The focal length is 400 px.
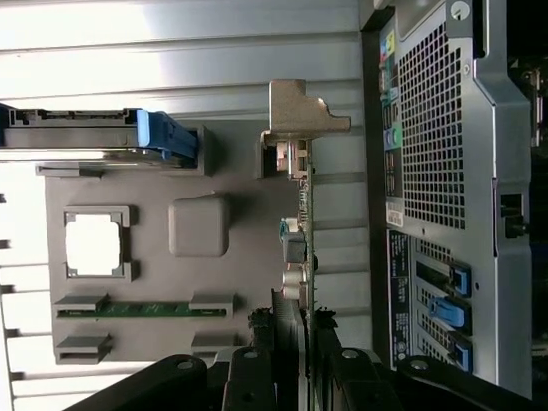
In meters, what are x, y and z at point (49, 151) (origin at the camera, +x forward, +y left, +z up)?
(0.183, 0.106, 0.025)

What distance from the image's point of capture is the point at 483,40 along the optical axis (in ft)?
0.62

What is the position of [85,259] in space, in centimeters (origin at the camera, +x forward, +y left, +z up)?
(31.8, 15.4, -4.4)

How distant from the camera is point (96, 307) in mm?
314

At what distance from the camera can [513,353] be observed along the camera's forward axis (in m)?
0.18

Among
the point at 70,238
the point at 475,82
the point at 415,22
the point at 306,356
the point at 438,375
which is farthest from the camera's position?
the point at 70,238

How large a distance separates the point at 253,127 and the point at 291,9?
104 mm

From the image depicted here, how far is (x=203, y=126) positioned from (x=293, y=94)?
7.14 inches

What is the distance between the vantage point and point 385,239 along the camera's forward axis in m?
0.33

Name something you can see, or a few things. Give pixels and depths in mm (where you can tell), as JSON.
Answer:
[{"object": "memory stick", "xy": [141, 309], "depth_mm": 322}, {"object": "gpu", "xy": [297, 237]}]

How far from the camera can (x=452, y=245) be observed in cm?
21.7

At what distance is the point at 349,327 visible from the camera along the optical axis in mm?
349

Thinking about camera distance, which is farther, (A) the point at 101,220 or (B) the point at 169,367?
(A) the point at 101,220

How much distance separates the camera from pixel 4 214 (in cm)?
33.7

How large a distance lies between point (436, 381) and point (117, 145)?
0.16 meters

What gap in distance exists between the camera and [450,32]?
18.4 centimetres

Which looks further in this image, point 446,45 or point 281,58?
point 281,58

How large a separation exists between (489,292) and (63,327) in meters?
0.33
